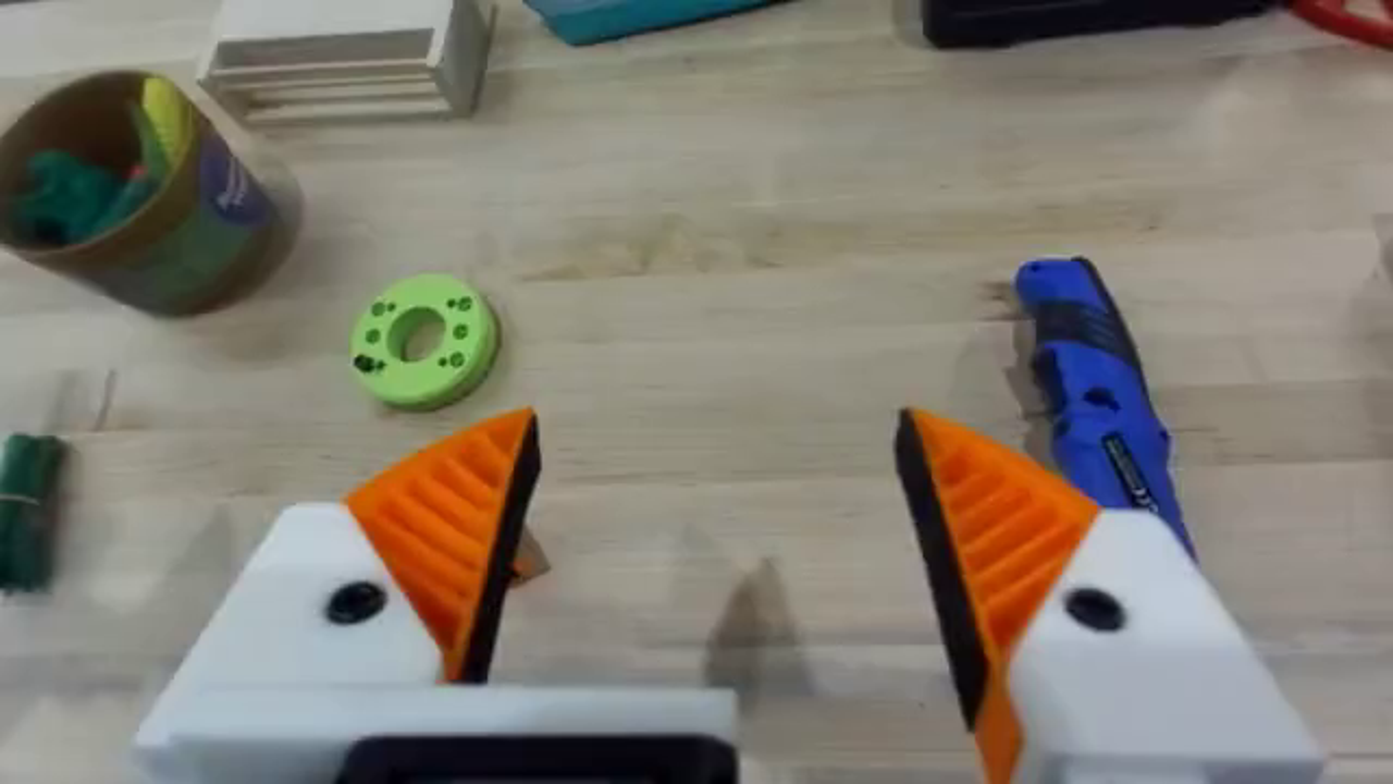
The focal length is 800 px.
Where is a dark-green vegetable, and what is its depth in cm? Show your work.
Location: (27, 512)
Edges: (33, 436), (33, 591)
Apparent span = 591 − 436 = 155 px
Real span ≈ 9.6 cm
Distance from the camera = focal length × real span / apparent span = 800 × 9.6 / 155 = 49.5 cm
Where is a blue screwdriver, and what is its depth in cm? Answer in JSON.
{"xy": [1089, 393], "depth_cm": 41.1}
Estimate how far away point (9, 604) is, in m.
0.482
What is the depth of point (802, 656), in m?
0.413
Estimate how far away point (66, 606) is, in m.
0.477
